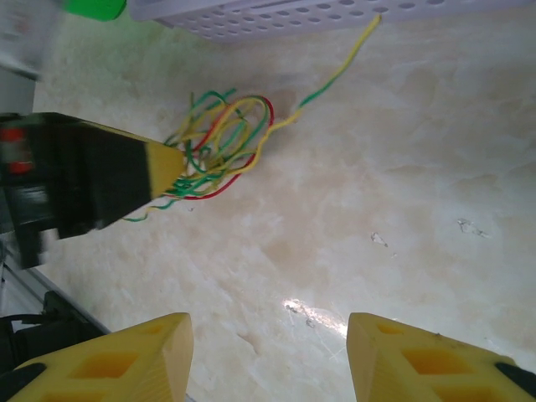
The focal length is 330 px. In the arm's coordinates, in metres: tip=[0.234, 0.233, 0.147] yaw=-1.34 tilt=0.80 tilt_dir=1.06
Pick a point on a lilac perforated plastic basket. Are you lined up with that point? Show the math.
Lilac perforated plastic basket: at (216, 20)
Spot straight below the gripper: (403, 270)
Error right in the image ≈ -0.111 m
Error up in the image ≈ 0.177 m
Image right, in the arm's axes = (cos(yaw), sin(yaw)) = (cos(-1.34), sin(-1.34)) = (0.229, -0.973)
Image up, in the arm's axes = (-sin(yaw), cos(yaw)) = (0.973, 0.229)
Move = error right × image right + error up × image up = -0.111 × (0.229, -0.973) + 0.177 × (0.973, 0.229) = (0.147, 0.149) m
Target = tip + move = (0.234, 0.233) + (0.147, 0.149) = (0.381, 0.382) m
Distance to move = √(0.147² + 0.149²) = 0.209 m
Lined up (within 0.02 m)? 0.209 ≥ 0.02, so no
